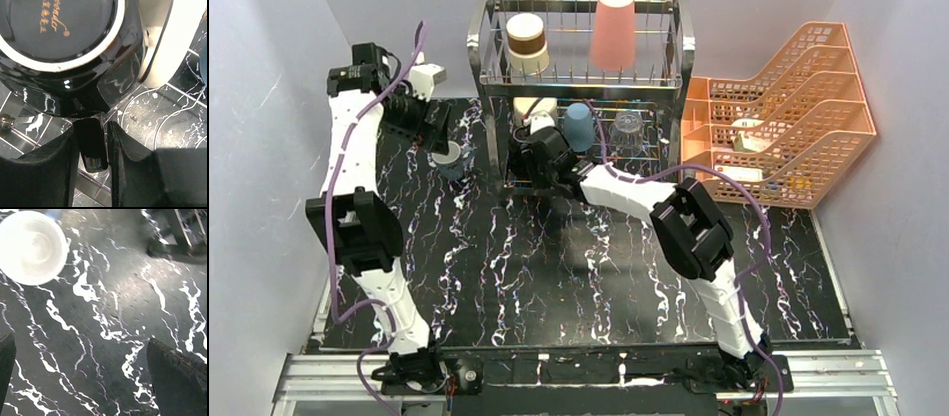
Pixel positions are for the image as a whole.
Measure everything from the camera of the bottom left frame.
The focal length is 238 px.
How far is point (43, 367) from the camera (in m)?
0.363
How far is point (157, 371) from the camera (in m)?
0.126
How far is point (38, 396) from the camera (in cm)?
37.9
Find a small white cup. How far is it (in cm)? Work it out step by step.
Pixel: (31, 246)
Edge pixels: (29, 210), (31, 285)
Span in pixels = sqrt((31 - 29)^2 + (285 - 210)^2) = 75 px
Physical span: about 6.9 cm
Depth = focal length * physical span / span in pixels = 238 * 6.9 / 75 = 21.9 cm
